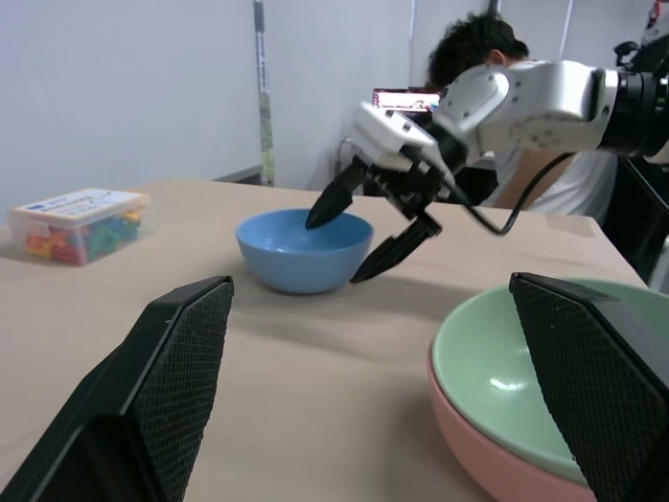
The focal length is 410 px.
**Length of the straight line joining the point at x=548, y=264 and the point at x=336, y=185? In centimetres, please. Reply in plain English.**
The direct distance between the point at x=548, y=264 and the point at x=336, y=185 works out to 26.0 cm.

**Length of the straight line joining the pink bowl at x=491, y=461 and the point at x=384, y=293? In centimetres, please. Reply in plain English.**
The direct distance between the pink bowl at x=491, y=461 and the point at x=384, y=293 works out to 23.6 cm.

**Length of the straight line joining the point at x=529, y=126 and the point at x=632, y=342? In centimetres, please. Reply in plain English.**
The direct distance between the point at x=529, y=126 and the point at x=632, y=342 works out to 28.6 cm.

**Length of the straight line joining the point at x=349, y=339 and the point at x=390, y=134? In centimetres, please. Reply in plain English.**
The direct distance between the point at x=349, y=339 and the point at x=390, y=134 works out to 15.7 cm.

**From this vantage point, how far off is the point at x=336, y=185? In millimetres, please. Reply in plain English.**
In this image, the depth of the point at x=336, y=185 is roughly 387 mm.

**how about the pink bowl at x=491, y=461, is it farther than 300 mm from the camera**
Nope.

